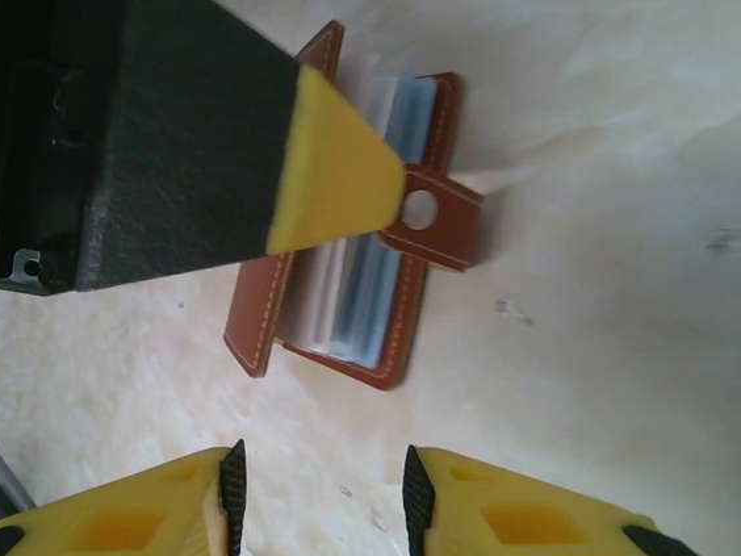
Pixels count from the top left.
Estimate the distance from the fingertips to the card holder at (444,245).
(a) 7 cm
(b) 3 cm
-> (a)
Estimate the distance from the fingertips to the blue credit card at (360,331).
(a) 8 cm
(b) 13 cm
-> (a)
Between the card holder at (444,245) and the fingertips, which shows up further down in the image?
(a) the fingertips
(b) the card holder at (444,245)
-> (a)
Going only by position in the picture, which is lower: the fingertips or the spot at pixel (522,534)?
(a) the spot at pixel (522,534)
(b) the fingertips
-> (a)
